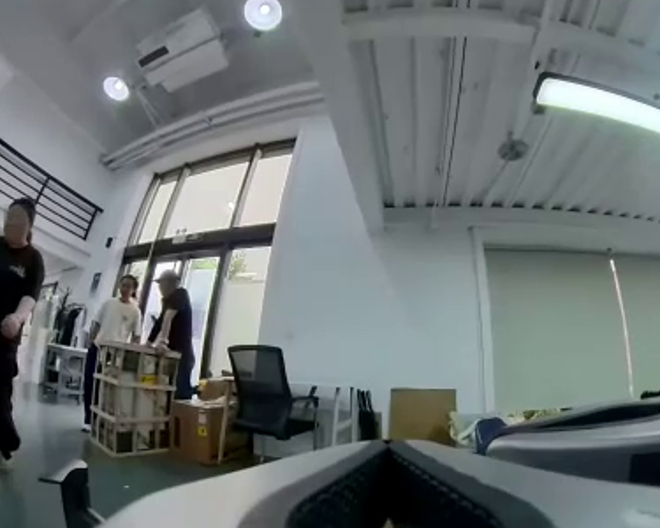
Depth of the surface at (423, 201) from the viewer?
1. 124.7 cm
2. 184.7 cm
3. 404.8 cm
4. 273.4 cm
4. 273.4 cm
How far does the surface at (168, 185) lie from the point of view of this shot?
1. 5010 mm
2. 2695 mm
1. 5010 mm
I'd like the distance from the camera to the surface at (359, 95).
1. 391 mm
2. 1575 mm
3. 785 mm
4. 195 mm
2. 1575 mm
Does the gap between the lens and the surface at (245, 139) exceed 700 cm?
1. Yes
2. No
2. No
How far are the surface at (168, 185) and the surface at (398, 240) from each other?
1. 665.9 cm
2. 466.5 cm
2. 466.5 cm
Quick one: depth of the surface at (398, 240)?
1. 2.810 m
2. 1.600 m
1. 2.810 m
